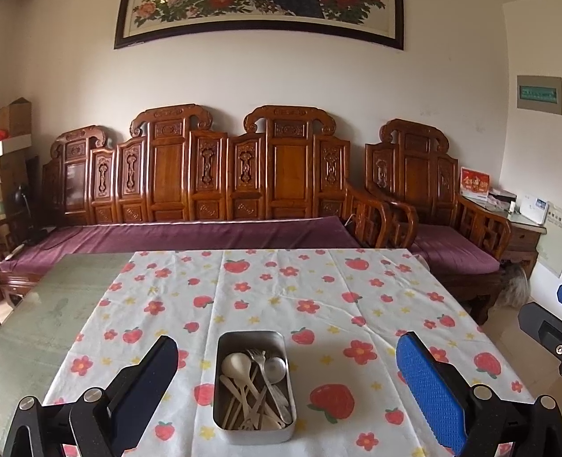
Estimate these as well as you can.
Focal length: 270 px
which is deeper point column 406, row 248 or point column 111, row 97
Answer:
Point column 111, row 97
In three-dimensional space, how far apart are point column 98, row 153 and point column 330, row 103? No need to be exact. Spell it out.
Answer:
One hundred forty-six centimetres
distance point column 478, row 220 and point column 111, row 97
No need to be exact. Spell it out.
Answer:
Two hundred thirty-nine centimetres
what depth is point column 287, row 56 at
No need to be exact. Spell it out.
Answer:
One hundred thirty-seven centimetres
Any idea how far point column 311, row 118 is from point column 406, row 248? No need to be exact. Spell it out.
Answer:
Eighty-nine centimetres
Point column 478, row 220 closer than 300 centimetres to the lens? (yes/no)
Answer:
Yes
Compute the depth of point column 311, row 118 in camera coordinates. No need to be exact. Spell it out.
Answer:
One hundred forty-six centimetres
Give me the depth of point column 98, row 153. No need to be exact. Spell it out.
Answer:
One hundred forty-one centimetres
